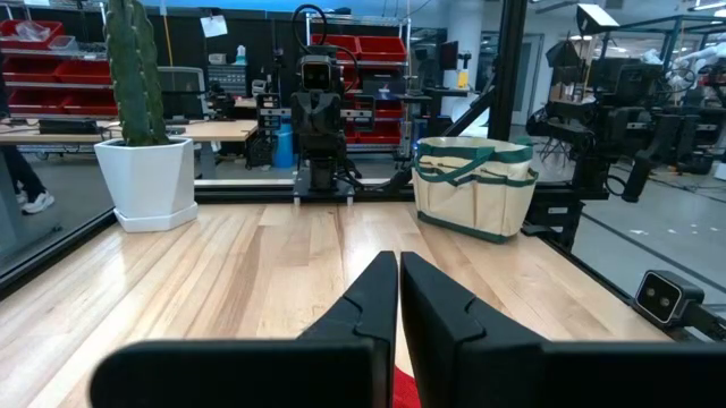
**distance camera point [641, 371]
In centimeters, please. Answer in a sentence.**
The distance between the lens and point [641, 371] is 3.5 centimeters.

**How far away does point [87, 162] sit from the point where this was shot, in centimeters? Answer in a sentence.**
Point [87, 162] is at a depth of 442.1 centimeters.

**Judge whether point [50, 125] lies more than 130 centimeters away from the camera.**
Yes

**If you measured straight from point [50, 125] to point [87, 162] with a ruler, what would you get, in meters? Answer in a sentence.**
From point [50, 125] to point [87, 162] it is 3.031 meters.

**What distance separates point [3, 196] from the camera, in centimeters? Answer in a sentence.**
The range from the camera to point [3, 196] is 222.7 centimeters.

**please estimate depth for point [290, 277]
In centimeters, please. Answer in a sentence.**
The range from the camera to point [290, 277] is 48.0 centimeters.

